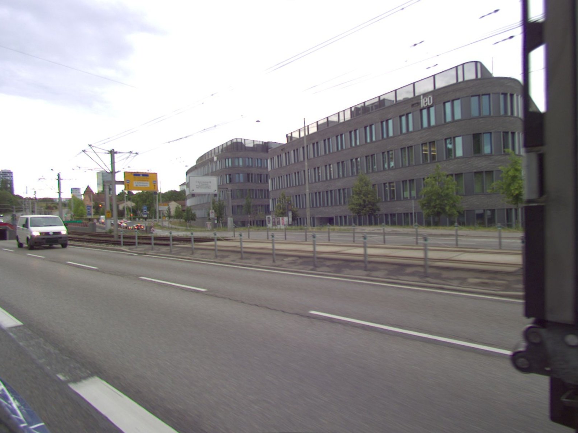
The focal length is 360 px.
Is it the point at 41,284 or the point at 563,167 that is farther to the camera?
the point at 563,167

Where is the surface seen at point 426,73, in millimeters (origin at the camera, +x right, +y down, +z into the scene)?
(418, -422, 1091)

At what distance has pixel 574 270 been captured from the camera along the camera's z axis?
9.25 metres

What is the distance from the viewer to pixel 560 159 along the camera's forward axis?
3337 cm

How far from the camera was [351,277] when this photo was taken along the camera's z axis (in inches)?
362

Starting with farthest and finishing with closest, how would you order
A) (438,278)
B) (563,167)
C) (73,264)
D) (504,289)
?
(563,167), (73,264), (438,278), (504,289)

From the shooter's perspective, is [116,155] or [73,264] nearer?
[73,264]

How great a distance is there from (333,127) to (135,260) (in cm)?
1526

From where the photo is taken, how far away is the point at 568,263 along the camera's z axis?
393 inches

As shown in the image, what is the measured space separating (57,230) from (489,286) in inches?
936

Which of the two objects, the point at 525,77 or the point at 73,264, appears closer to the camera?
the point at 525,77

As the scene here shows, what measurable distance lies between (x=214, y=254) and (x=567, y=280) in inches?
472

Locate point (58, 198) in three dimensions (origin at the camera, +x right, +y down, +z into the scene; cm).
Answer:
(-3049, -226, 4802)

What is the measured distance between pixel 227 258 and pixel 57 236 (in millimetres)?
14221

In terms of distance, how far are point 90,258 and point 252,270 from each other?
915 centimetres

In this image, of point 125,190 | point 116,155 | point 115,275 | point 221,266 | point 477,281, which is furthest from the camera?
point 125,190

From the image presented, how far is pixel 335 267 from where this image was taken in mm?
10560

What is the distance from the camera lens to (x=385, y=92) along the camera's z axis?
132cm

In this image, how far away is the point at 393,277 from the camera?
8788 mm

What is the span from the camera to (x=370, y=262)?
11.1 metres

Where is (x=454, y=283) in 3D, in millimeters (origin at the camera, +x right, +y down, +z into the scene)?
(3610, 1412, 7805)

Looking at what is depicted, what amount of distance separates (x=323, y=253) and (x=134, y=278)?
710 cm

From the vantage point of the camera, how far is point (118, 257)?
16.6m
